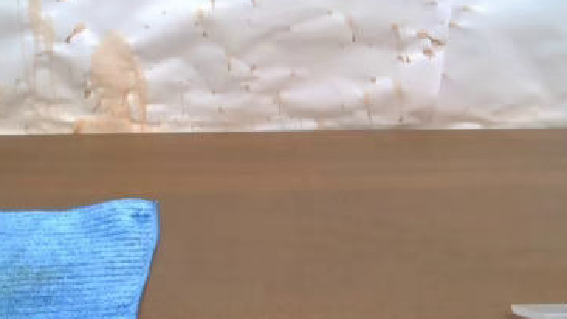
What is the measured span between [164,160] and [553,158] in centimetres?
43.9

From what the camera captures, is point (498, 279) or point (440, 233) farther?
point (440, 233)

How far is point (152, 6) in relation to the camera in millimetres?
558

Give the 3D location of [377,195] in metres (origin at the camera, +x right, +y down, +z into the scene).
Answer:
(0.091, 0.036, 0.497)

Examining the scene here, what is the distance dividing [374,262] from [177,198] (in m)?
0.19

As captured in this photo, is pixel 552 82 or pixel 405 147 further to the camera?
pixel 552 82

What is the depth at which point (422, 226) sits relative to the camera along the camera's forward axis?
0.45 m

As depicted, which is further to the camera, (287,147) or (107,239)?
(287,147)

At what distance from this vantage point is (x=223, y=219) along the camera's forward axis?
450 millimetres

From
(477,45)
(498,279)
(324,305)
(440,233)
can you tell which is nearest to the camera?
(324,305)

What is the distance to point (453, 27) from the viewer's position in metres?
0.61

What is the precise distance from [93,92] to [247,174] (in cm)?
21.8

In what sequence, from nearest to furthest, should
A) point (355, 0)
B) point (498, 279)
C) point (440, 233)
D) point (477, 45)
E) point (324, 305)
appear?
point (324, 305) < point (498, 279) < point (440, 233) < point (355, 0) < point (477, 45)

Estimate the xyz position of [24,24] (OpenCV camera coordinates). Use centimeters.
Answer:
(-28.8, -15.0, 54.7)

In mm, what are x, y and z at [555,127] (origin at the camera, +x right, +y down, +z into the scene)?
(350, -40, 670)

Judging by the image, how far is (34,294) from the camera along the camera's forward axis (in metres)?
0.34

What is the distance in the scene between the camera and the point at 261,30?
0.58 meters

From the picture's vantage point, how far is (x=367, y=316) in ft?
1.15

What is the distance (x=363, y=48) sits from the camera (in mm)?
604

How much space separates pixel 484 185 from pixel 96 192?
1.277ft

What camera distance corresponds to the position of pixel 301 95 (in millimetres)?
619

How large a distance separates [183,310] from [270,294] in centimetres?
6.4

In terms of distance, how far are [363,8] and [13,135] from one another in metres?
0.44
